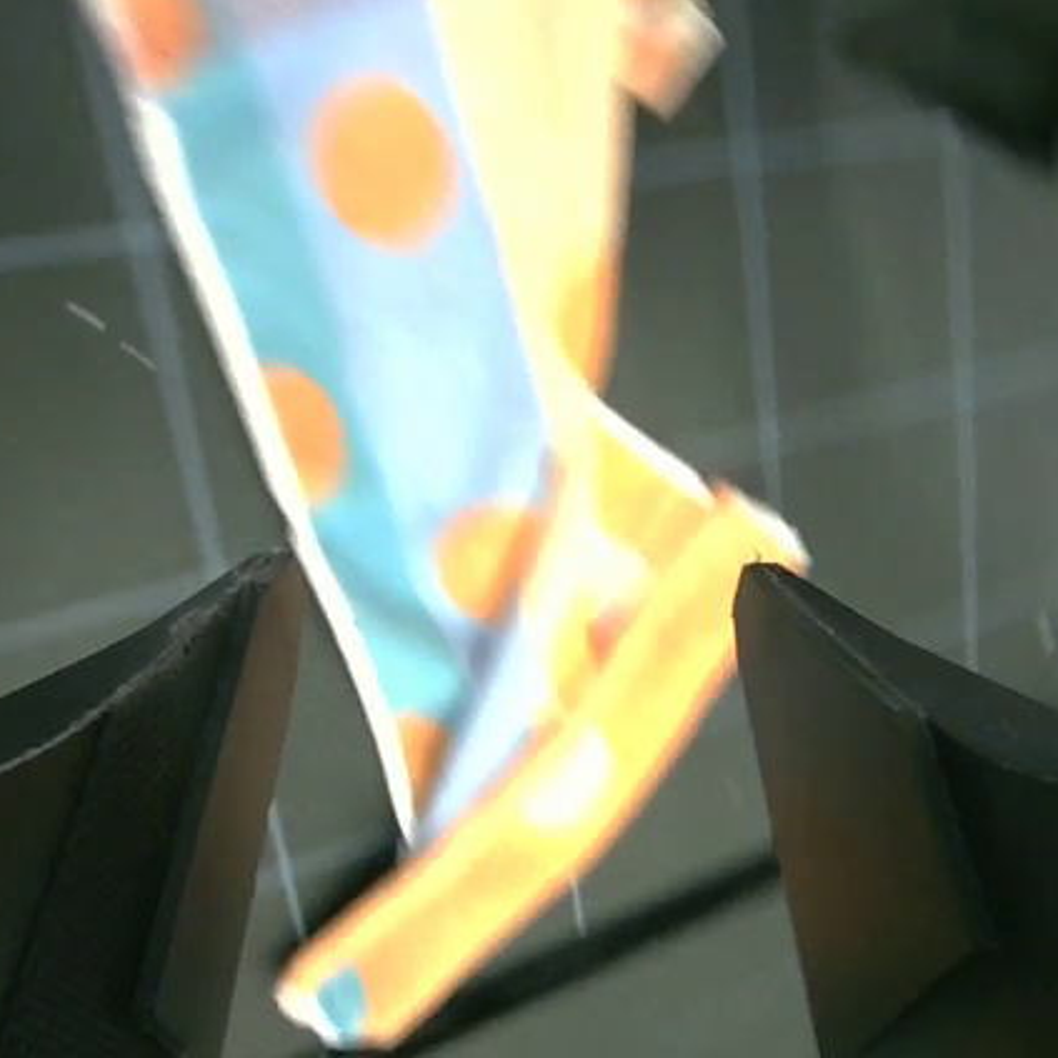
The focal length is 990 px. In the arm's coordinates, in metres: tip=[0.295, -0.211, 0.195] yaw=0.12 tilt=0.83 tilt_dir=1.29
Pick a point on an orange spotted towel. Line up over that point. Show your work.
Orange spotted towel: at (378, 58)
Where the gripper would land: (300, 453)
Offset right in the image: about 0.022 m
Offset up in the image: about 0.119 m
Image right, in the arm's axes = (cos(yaw), sin(yaw)) = (cos(0.12), sin(0.12)) = (0.993, 0.120)
Image up, in the arm's axes = (-sin(yaw), cos(yaw)) = (-0.120, 0.993)
Move = offset right * image right + offset up * image up = 0.022 * (0.993, 0.120) + 0.119 * (-0.120, 0.993) = (0.008, 0.121) m
Goal = tip + move = (0.295, -0.211) + (0.008, 0.121) = (0.303, -0.090) m
Length of the move = sqrt(0.008^2 + 0.121^2) = 0.121 m
Lined up already (within 0.02 m)? 0.121 >= 0.02, so no
